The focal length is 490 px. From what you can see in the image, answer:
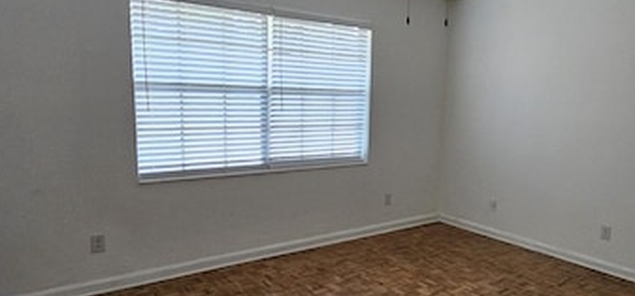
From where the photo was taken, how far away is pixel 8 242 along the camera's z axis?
3.34m

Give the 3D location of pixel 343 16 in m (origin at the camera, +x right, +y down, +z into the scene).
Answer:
(0.26, -1.14, 4.39)

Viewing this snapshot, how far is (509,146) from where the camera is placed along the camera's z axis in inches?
175

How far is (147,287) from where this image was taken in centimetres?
367

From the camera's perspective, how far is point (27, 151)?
335 centimetres

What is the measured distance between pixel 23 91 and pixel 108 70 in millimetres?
453

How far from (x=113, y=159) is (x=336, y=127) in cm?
177

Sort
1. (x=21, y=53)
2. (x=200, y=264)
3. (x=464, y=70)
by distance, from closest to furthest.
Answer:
(x=21, y=53), (x=200, y=264), (x=464, y=70)

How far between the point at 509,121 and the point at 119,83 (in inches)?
124

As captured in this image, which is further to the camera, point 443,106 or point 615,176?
point 443,106

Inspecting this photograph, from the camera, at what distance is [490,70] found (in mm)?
4619

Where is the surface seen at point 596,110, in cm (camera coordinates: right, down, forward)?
(226, -32, 367)

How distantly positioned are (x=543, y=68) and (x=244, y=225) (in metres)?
2.86

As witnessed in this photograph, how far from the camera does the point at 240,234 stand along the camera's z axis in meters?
4.10

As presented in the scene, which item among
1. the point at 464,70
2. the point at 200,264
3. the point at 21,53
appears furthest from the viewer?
the point at 464,70

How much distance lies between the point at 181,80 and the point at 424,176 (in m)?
2.55

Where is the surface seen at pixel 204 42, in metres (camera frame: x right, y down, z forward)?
(-0.75, -0.74, 3.83)

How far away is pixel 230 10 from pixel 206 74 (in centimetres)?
50

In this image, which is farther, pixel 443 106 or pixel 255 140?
pixel 443 106

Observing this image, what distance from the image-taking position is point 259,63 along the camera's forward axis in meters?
4.08

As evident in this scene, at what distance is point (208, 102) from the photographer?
390cm

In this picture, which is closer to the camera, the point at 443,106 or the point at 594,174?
the point at 594,174

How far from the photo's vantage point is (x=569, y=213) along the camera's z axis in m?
3.90
